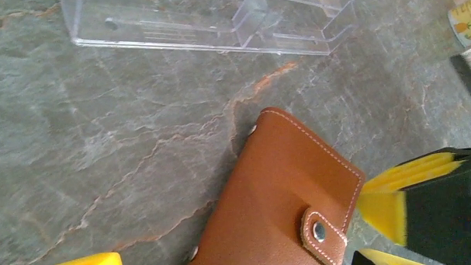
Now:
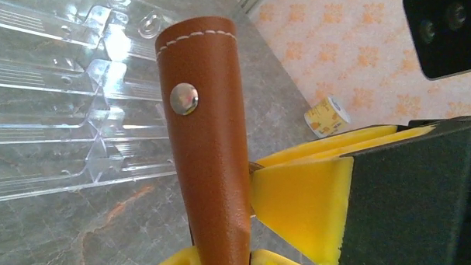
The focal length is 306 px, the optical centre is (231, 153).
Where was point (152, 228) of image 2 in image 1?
[297, 111]
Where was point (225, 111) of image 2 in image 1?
moved
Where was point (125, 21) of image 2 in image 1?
out of view
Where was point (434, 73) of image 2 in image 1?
moved
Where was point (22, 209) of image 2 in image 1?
[176, 62]
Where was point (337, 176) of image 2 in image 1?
moved
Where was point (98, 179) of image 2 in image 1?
[247, 44]
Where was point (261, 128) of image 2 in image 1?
[403, 20]
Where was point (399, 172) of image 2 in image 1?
moved
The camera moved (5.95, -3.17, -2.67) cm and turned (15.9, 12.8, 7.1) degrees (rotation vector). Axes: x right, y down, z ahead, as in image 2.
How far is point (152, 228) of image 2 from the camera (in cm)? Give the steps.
Same point in image 1: (297, 111)
Lens distortion: small
With the camera's turn undone = (297, 111) rotated by (-15.9, -12.8, -7.1) degrees = (227, 193)
Disparity in x = 227 - 152 = 75 px
Pixels from centre = 227 - 231 = -4 px
Depth = (focal length * move right - pixels from centre * move ahead) / disparity = (306 * 5.95 - (-4) * (-2.67)) / 75 = (1820.7 - 10.68) / 75 = 1810.02 / 75 = 24.1 cm
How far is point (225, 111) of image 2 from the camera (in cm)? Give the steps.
Same point in image 1: it moved, so can't triangulate
Depth by eye ~ 6.5 cm
